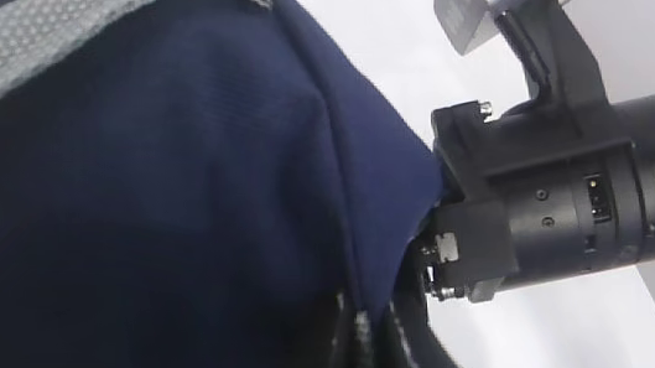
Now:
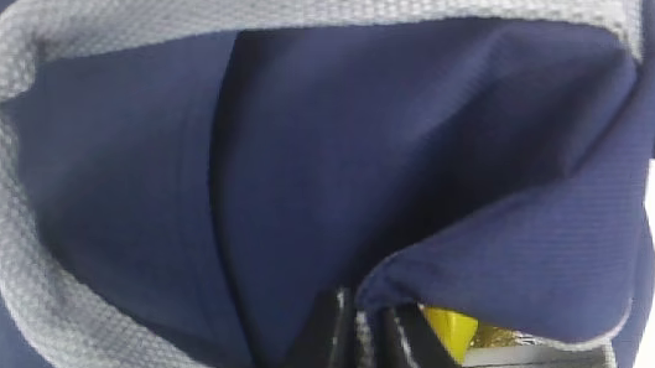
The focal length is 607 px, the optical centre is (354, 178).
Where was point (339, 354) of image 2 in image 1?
on the gripper
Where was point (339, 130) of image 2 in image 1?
out of view
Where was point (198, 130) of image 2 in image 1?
out of view
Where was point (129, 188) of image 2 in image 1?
out of view
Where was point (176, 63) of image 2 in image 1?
out of view
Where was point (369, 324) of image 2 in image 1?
moved
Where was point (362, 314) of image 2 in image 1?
moved
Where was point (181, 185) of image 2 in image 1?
out of view
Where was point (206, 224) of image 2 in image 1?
out of view
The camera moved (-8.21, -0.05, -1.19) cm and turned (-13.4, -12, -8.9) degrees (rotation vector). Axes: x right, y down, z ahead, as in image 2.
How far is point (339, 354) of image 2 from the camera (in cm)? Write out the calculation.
In image 1: it moves with the camera, so can't triangulate
Estimated depth ≈ 9.2 cm
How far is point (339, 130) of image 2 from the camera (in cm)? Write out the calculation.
In image 1: out of view, so can't triangulate
Estimated depth ≈ 12.3 cm
